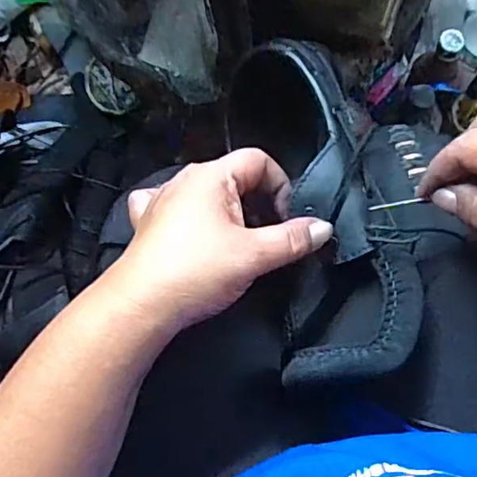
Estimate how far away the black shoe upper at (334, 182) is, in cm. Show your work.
Opposite edges: (305, 41), (382, 376)
Physical span ≈ 20.7 cm
Apparent span = √((382 − 305)² + (376 − 41)²) = 344 px
Focal length ≈ 560 px
Distance = focal length × physical span ÷ apparent span = 560 × 20.7 ÷ 344 = 33.7 cm
